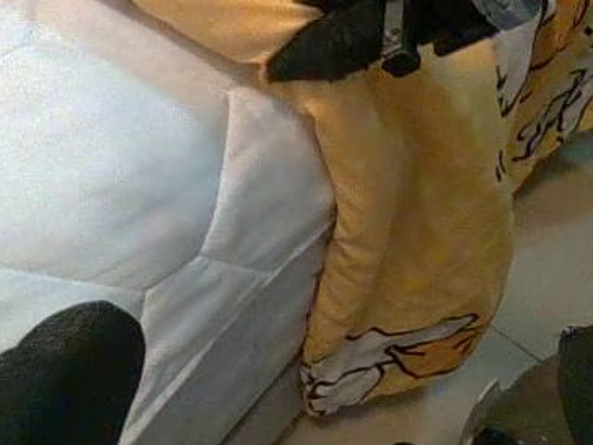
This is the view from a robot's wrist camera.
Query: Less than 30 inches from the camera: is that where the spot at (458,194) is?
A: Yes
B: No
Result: A: Yes
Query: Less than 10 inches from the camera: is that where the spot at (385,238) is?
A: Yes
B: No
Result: B: No
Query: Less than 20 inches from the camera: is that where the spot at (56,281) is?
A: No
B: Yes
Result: B: Yes
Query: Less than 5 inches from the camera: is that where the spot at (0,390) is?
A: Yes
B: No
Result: A: Yes
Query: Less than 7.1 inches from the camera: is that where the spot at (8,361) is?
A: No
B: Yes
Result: B: Yes
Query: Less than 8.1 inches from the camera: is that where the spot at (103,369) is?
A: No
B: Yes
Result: B: Yes
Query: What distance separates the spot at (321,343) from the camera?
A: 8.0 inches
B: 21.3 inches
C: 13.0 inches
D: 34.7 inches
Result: B: 21.3 inches
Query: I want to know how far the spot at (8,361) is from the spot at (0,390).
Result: 0.3 inches
